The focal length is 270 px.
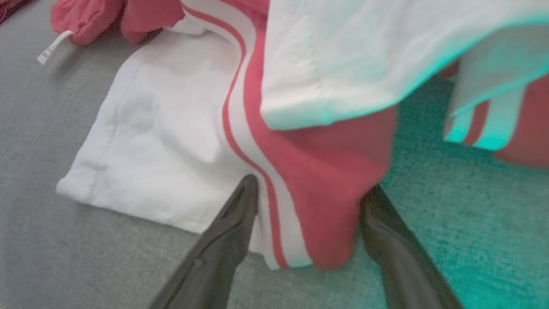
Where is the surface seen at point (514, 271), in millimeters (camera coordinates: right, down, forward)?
(68, 33, 68)

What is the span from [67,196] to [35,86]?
120mm

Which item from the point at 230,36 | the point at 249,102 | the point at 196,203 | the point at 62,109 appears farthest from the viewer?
the point at 62,109

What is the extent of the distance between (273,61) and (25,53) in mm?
293

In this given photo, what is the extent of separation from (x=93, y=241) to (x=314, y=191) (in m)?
0.116

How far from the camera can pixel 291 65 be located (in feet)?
0.244

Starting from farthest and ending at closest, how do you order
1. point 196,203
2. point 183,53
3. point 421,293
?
point 183,53
point 196,203
point 421,293

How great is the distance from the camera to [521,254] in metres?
0.069

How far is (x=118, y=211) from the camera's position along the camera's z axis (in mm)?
134

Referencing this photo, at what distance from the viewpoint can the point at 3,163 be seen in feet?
0.639

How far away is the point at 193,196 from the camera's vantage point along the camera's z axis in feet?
0.380

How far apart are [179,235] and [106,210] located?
48mm

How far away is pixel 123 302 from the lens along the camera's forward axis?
0.117 m

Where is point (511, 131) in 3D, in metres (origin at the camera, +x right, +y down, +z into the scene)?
(0.065, -0.006, 0.067)

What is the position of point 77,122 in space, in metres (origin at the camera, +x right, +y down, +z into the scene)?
(-0.119, -0.019, 0.175)

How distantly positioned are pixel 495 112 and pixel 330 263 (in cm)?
6.6

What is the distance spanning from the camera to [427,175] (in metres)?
0.087

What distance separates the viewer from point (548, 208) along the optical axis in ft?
0.229

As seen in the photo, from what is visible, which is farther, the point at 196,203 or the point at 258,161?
the point at 196,203

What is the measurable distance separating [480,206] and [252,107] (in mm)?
77

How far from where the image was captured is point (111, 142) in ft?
0.489

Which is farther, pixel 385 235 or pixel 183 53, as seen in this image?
pixel 183 53
